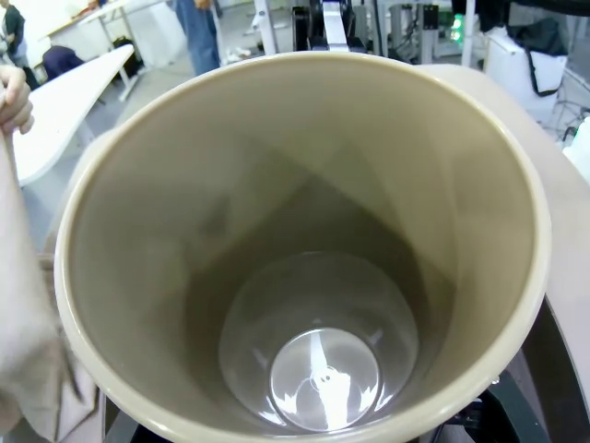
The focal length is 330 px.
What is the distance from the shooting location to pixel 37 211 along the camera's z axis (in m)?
1.806

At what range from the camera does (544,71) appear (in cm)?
135.3

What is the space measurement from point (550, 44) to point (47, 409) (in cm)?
222.9

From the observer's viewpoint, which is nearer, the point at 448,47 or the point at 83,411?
the point at 83,411

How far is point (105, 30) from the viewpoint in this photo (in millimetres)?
2431

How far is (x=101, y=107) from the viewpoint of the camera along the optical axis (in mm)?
2738

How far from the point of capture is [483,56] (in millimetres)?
2066

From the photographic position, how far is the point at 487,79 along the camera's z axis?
39.0 cm

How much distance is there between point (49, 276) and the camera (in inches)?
10.64

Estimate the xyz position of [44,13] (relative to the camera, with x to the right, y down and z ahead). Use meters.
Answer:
(-3.595, -3.068, 3.131)

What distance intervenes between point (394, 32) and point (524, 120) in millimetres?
2067

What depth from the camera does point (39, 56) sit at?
359.8 centimetres

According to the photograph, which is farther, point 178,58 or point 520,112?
point 178,58

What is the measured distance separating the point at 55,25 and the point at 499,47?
536.4 centimetres

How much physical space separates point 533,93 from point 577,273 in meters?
1.917

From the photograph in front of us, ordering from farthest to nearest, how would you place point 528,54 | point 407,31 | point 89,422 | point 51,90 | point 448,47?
point 448,47, point 407,31, point 528,54, point 51,90, point 89,422

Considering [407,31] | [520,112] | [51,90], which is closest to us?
[520,112]

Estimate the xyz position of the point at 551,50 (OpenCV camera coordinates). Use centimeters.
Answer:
(141.2, -96.2, 125.6)

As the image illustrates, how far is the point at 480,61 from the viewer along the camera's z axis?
2118 millimetres

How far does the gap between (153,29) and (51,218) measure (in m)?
2.163

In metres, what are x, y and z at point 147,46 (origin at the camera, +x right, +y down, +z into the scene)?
(-1.512, -1.849, 2.897)

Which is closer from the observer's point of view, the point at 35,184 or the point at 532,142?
the point at 532,142

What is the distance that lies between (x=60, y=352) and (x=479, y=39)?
2.632 m
